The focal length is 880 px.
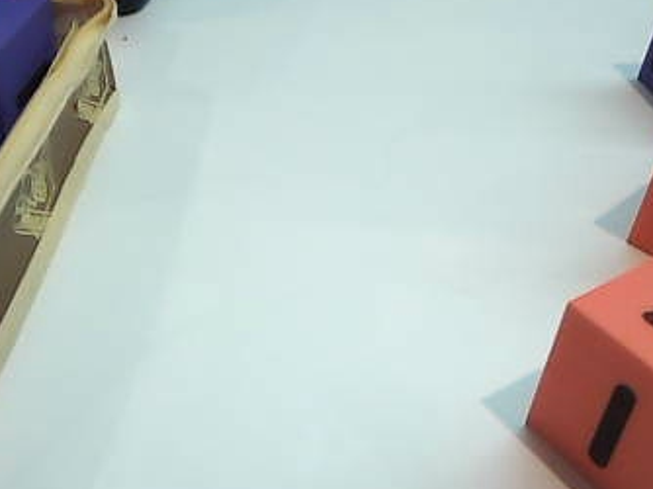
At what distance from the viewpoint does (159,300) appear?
0.29 meters

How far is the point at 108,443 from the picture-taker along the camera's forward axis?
247mm

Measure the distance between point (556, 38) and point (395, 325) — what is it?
9.90 inches

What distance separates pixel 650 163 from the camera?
388 mm

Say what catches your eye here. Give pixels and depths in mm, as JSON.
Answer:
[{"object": "fabric tray", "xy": [4, 261], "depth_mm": 269}, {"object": "white table", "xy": [317, 241], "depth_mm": 325}]

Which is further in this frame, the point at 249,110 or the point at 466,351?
the point at 249,110

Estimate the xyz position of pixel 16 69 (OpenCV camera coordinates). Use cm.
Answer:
(-11.3, -6.4, 32.1)

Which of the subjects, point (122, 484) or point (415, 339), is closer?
point (122, 484)

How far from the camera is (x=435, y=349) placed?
28.7 centimetres

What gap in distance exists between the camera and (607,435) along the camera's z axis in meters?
0.24

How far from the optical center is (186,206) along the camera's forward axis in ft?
1.09

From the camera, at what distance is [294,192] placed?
0.35 metres

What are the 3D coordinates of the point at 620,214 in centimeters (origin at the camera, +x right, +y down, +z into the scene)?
(11.7, -1.2, 35.7)

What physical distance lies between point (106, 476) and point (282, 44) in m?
0.26

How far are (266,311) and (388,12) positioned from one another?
247mm

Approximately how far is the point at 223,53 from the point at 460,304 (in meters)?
0.19

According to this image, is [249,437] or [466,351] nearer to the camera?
[249,437]

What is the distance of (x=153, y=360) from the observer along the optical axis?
0.27 meters
